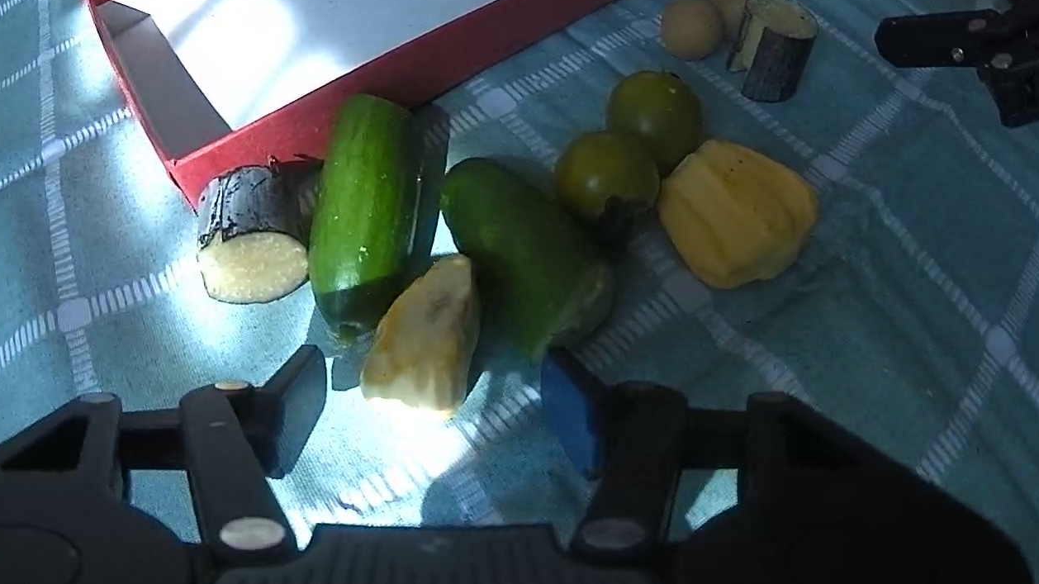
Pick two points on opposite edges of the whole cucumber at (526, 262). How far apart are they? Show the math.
Actual size: about 6.4 cm
Edge pixels: (450, 169), (585, 335)
Size in pixels = sqrt((585 - 450)^2 + (335 - 169)^2) = 214 px
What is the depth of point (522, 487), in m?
0.148
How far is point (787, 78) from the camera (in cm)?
21.9
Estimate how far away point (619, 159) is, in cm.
17.8
